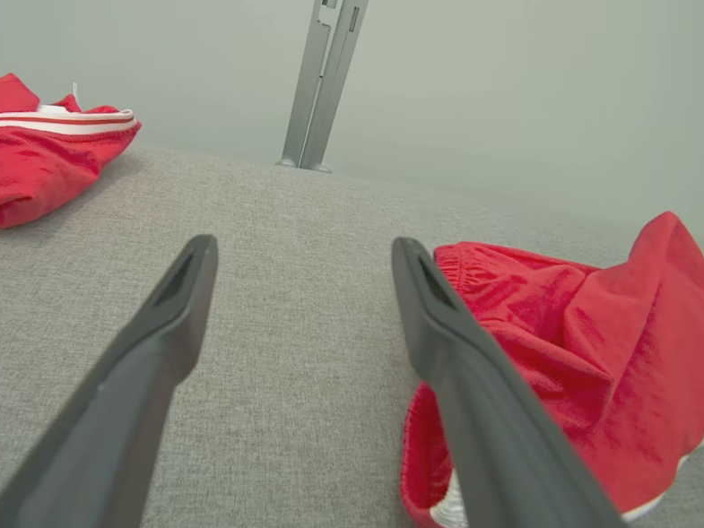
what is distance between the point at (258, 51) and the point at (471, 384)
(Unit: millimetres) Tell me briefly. The Euclidean distance from the point at (258, 51) to the point at (471, 384) measures 677 millimetres.
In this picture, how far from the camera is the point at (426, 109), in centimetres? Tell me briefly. In camera coordinates, the point at (426, 109) has a depth of 74.5 centimetres.
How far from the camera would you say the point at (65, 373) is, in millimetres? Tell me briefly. The point at (65, 373) appears at a camera distance of 189 millimetres.
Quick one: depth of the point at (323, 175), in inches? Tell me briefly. Relative to the camera, the point at (323, 175) sits at a depth of 17.3 inches.
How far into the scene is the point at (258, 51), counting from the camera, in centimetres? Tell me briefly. In this image, the depth of the point at (258, 51) is roughly 63.4 centimetres.
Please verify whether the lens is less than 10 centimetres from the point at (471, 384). yes
